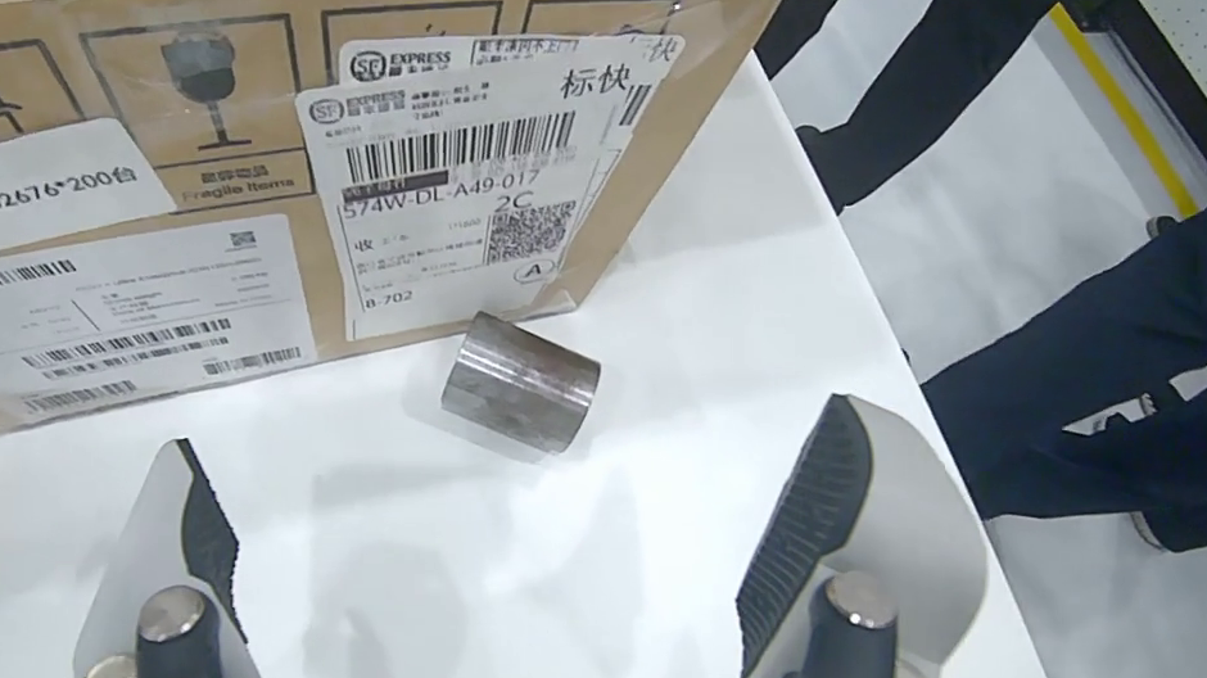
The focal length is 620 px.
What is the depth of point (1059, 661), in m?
0.926
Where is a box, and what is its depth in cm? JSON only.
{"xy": [134, 66], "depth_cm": 9.6}
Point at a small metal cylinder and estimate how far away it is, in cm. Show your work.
Position in the image: (516, 385)
Endpoints: (457, 358), (586, 413)
Size in pixels = √((586 − 457)² + (413 − 358)²) = 140 px
Real size ≈ 4.8 cm
Depth = focal length × real size ÷ size in pixels = 620 × 4.8 ÷ 140 = 21.3 cm
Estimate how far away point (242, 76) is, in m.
0.104
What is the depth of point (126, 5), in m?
0.086
